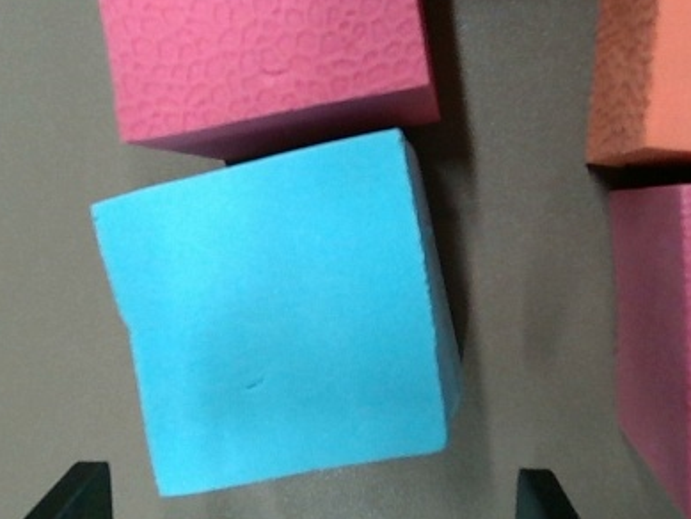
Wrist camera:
point (407, 134) depth from viewpoint:
18.0 centimetres
straight-line distance point (315, 246) to point (45, 276):
10.9 centimetres
spatial distance point (663, 441) to point (407, 134):
9.4 centimetres
farther from viewpoint point (45, 276) vs point (382, 404):
Point (45, 276)
depth to point (663, 441):
13.6 centimetres
point (119, 288) observed depth:
13.3 centimetres
camera depth of point (315, 246):
12.7 centimetres
point (201, 251) camera depth:
13.0 centimetres
